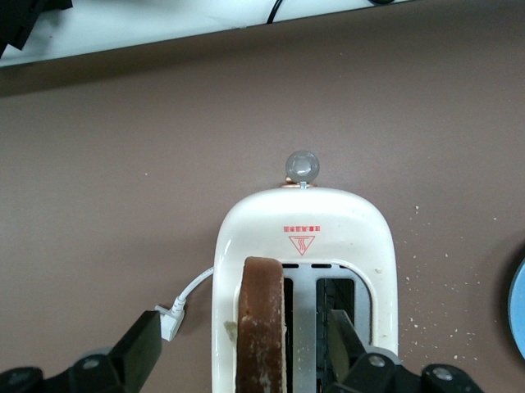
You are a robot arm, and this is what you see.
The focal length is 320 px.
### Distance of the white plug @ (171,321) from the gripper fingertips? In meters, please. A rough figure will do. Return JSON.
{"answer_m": 0.23}

